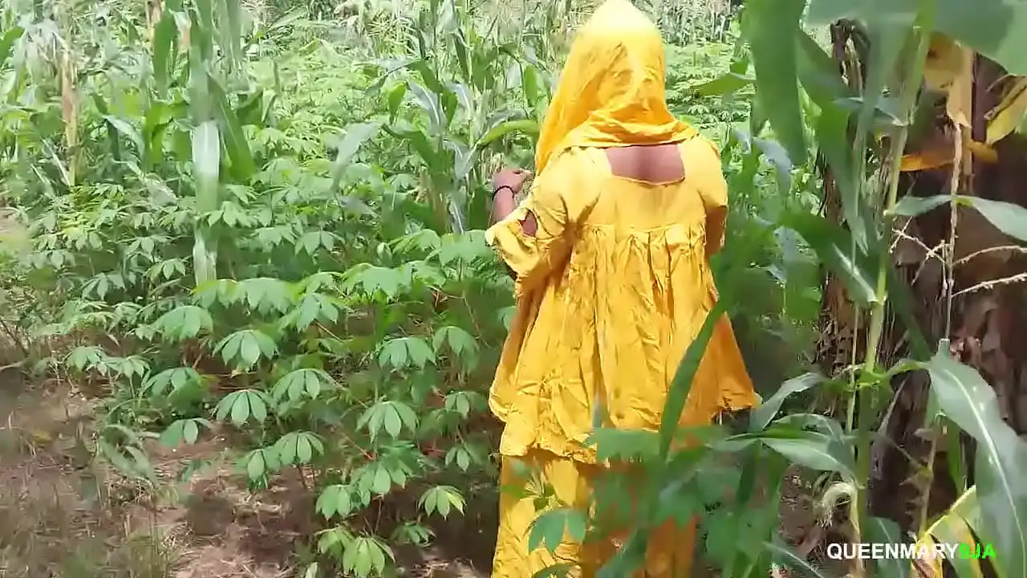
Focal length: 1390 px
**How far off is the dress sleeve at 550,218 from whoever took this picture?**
9.5 ft

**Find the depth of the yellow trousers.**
10.1 ft

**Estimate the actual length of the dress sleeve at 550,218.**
1.1 ft

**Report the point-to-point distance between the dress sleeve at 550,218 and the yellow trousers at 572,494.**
2.1 ft

